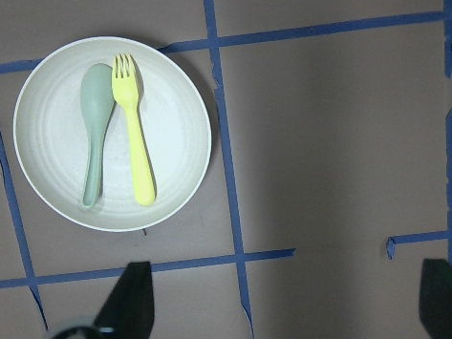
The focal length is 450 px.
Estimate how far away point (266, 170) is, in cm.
48.4
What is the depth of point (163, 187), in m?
0.483
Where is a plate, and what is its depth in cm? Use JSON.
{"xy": [51, 142], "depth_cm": 47.2}
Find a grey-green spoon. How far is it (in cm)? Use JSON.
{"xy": [97, 102], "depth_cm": 45.5}
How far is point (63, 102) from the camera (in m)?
0.466
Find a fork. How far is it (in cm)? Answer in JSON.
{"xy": [125, 92], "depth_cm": 45.0}
